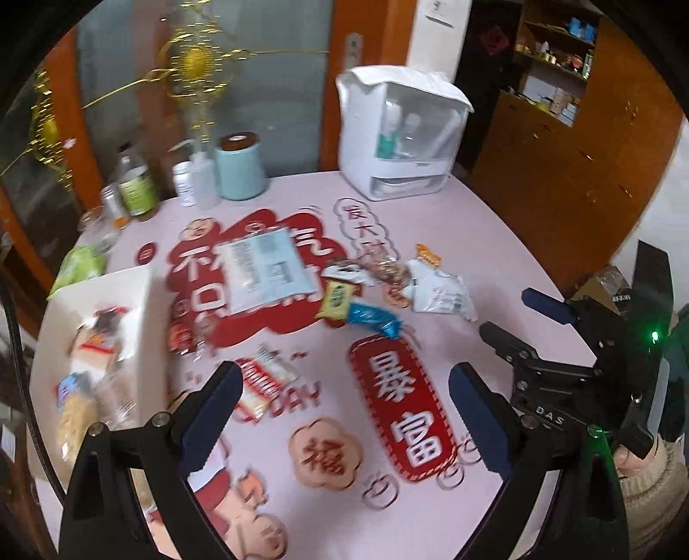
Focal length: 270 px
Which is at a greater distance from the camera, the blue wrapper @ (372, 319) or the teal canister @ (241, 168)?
teal canister
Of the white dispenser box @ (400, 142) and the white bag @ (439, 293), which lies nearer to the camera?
white bag
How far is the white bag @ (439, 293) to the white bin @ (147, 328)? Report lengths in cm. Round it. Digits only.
40
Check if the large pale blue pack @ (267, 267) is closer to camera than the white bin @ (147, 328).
No
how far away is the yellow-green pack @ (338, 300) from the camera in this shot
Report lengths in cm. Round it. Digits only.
38
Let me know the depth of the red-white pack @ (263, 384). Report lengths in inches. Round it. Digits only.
12
